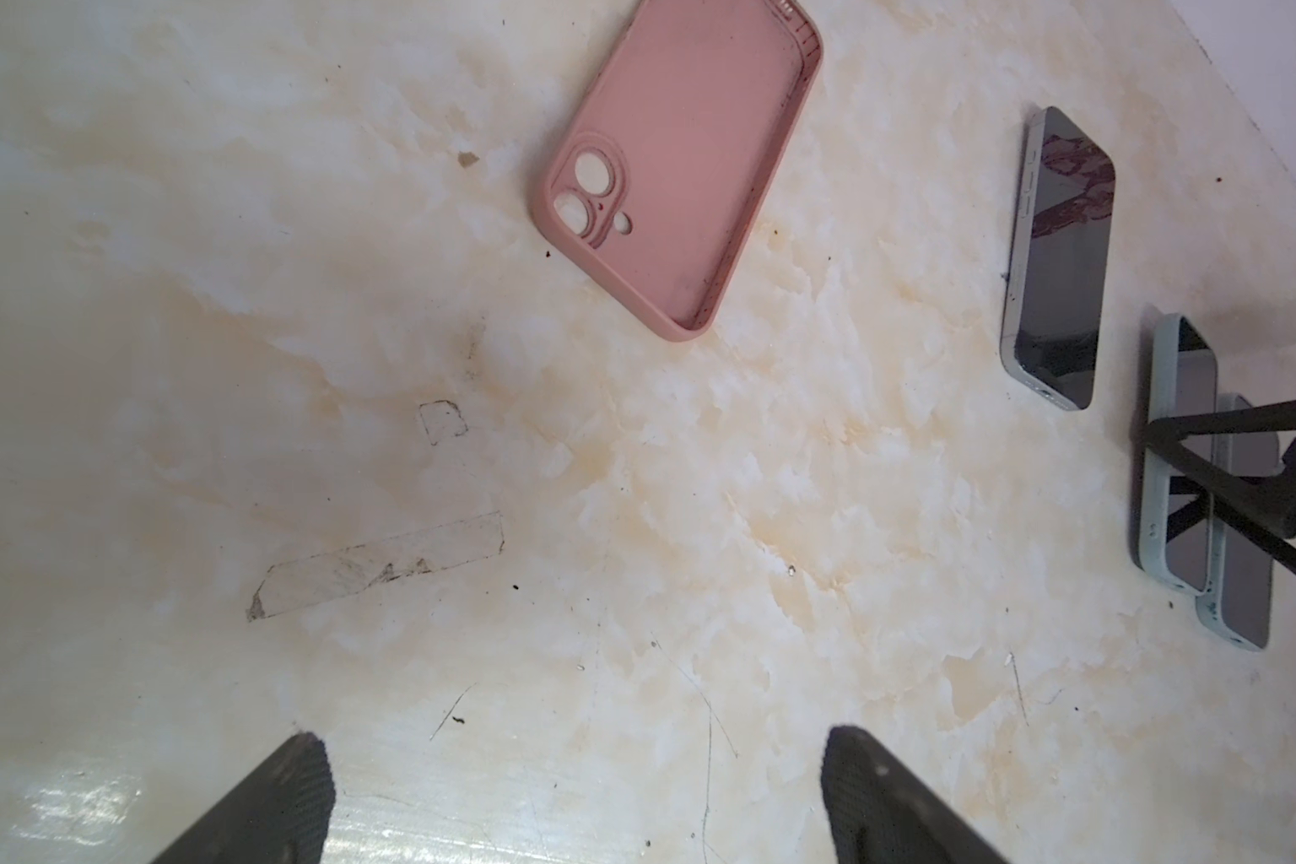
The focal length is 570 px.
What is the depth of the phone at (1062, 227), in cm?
31.4
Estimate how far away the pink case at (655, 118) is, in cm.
21.4
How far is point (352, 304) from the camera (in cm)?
15.9
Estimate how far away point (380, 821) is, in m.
0.152
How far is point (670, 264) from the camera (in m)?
0.204
